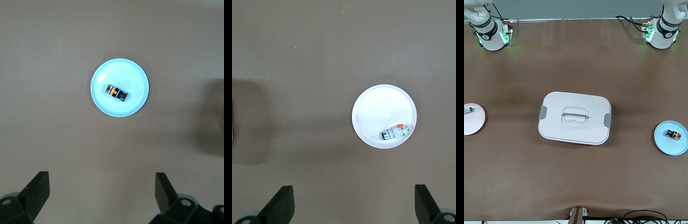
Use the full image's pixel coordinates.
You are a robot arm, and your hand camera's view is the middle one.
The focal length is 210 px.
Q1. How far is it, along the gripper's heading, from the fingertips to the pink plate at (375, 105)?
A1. I'd say 44.2cm.

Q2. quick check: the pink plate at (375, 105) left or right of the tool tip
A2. Right!

